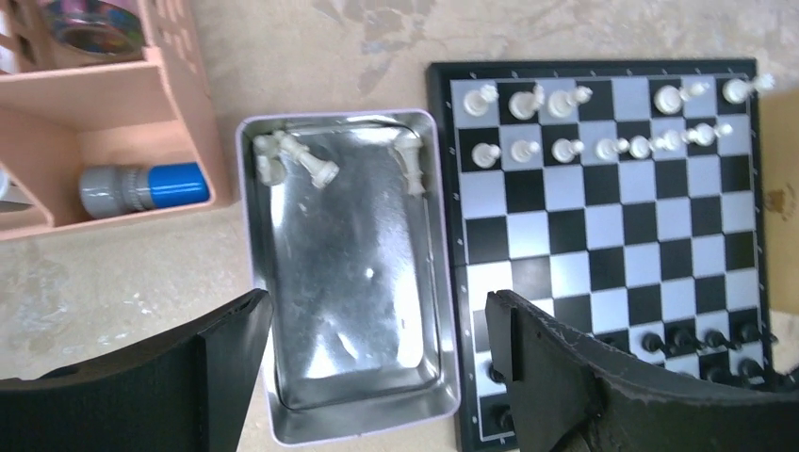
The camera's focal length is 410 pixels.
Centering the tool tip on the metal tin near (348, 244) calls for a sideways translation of 3 cm left.
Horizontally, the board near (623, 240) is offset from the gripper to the right.
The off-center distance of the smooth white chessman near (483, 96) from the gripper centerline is 6 cm right.
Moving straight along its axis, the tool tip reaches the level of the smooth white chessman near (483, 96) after 17 cm.
